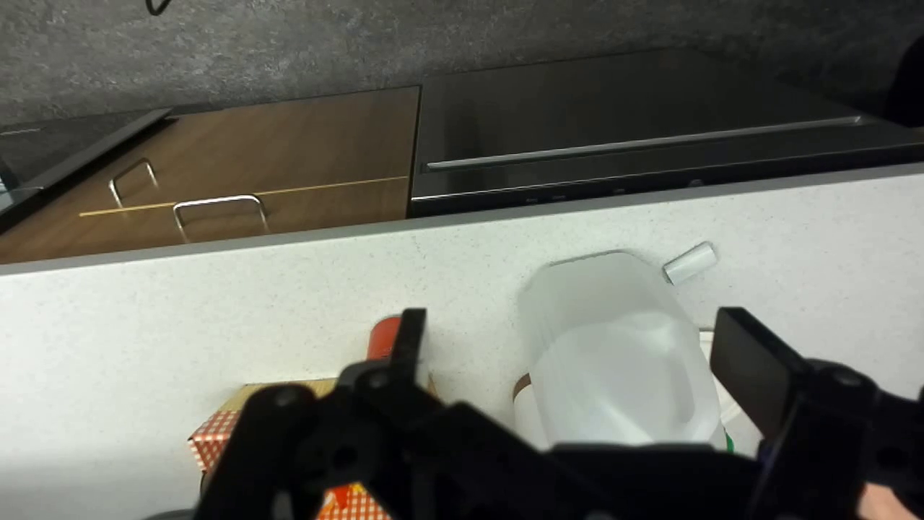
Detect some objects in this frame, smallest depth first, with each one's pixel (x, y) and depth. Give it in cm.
1. translucent plastic container: [616, 358], 44.5 cm
2. small white cylinder: [702, 257], 57.9 cm
3. black oven: [657, 120], 77.0 cm
4. wooden drawer cabinet: [345, 159], 83.2 cm

